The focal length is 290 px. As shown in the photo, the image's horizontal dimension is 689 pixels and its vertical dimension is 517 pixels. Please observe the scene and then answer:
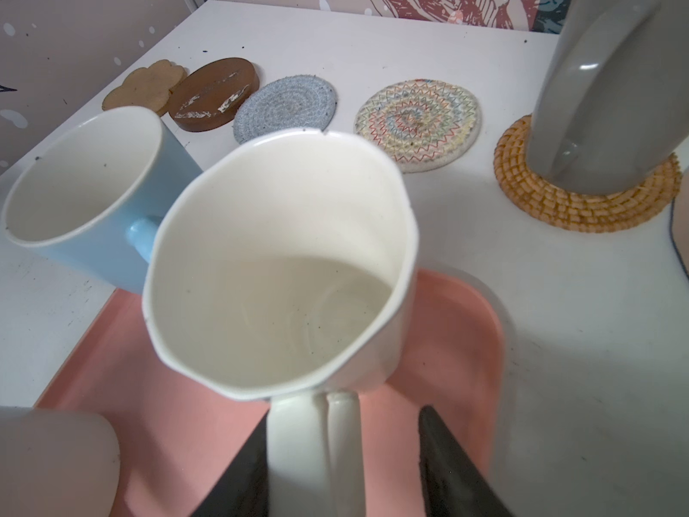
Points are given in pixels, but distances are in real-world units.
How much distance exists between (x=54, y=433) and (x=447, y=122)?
0.31 m

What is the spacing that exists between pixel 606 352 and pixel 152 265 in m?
0.21

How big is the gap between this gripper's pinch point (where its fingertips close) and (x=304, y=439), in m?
0.03

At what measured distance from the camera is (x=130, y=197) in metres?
0.12

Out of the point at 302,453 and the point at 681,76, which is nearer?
the point at 302,453

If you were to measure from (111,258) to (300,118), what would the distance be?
0.21 m

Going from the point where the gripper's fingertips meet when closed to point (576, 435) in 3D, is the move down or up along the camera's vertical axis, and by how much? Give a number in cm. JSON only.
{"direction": "down", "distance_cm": 3.1}

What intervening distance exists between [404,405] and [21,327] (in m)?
0.32

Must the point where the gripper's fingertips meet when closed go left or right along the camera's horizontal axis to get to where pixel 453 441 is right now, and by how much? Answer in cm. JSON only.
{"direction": "right", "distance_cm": 2.8}

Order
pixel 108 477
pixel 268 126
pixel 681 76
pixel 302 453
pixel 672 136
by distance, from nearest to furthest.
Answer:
pixel 302 453
pixel 681 76
pixel 672 136
pixel 108 477
pixel 268 126

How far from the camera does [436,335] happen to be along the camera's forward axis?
6.71 inches

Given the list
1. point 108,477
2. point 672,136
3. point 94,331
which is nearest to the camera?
point 672,136

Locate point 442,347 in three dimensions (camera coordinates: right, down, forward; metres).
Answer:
(0.056, 0.048, 0.167)

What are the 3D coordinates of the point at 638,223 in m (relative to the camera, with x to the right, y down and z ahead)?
(0.178, -0.020, 0.171)

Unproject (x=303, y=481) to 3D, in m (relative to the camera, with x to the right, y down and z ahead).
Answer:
(-0.008, 0.043, 0.061)

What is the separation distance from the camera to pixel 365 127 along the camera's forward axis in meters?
0.26

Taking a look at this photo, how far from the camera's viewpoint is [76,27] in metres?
0.43

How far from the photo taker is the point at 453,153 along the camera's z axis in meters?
0.22

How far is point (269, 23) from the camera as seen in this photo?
0.40 metres

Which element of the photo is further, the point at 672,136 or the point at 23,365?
the point at 23,365

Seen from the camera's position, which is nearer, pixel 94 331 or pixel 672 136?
pixel 672 136

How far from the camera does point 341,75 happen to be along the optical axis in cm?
31.0

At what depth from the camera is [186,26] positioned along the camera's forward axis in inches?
18.09

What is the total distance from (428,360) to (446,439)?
0.09 m

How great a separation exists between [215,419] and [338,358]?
0.16m

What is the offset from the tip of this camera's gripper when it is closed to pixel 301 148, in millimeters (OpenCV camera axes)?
(-16, -86, 8)

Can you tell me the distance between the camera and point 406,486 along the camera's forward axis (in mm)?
143
